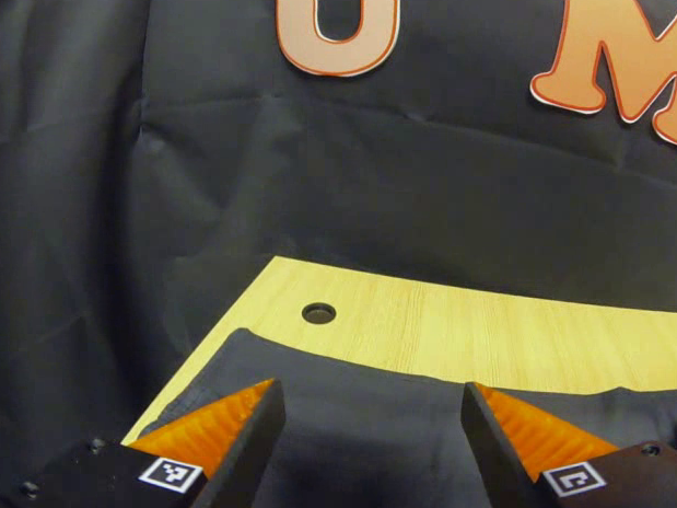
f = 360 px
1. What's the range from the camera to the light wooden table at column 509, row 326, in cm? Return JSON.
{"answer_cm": 54.4}
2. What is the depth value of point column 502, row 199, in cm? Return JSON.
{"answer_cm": 45.0}
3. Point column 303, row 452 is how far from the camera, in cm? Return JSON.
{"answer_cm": 32.8}
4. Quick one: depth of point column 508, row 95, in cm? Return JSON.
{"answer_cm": 37.1}
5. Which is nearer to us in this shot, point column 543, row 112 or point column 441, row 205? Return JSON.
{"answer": "point column 543, row 112"}
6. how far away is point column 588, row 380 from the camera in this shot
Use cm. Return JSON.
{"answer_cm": 42.4}
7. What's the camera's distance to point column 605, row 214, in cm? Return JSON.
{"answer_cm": 38.3}
